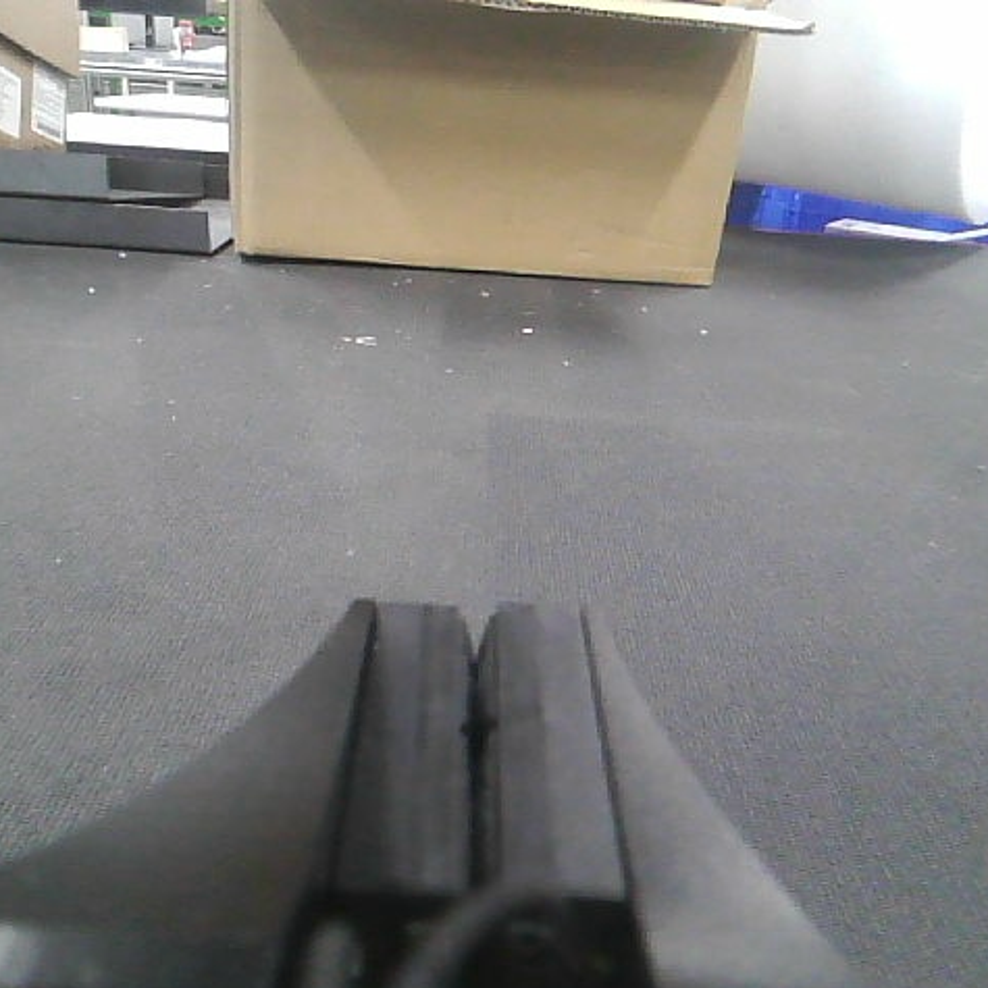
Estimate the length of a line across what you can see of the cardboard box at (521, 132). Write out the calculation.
True span ≈ 43.6 cm
Edge pixels: (234, 114), (737, 146)
Apparent span = sqrt((737 - 234)^2 + (146 - 114)^2) = 504 px
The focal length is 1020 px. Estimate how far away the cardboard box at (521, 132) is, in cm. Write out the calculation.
Depth = focal length * true span / apparent span = 1020 * 43.6 / 504 = 88.2 cm
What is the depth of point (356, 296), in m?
0.830
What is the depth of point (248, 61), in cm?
84.7
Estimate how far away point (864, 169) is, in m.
1.077
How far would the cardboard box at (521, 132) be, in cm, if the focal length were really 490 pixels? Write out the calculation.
Depth = focal length * true span / apparent span = 490 * 43.6 / 504 = 42.4 cm
